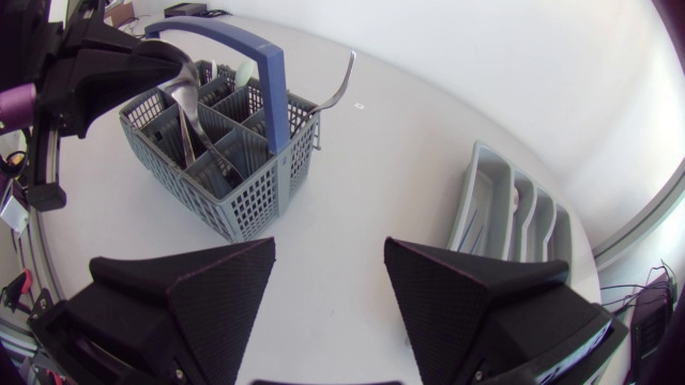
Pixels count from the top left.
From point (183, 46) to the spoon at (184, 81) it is 66cm.
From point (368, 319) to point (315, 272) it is 8cm.
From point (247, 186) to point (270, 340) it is 16cm.
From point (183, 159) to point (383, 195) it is 28cm.
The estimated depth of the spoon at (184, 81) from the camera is 14cm.
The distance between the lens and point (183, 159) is 28cm.
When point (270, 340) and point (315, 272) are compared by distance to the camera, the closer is point (270, 340).
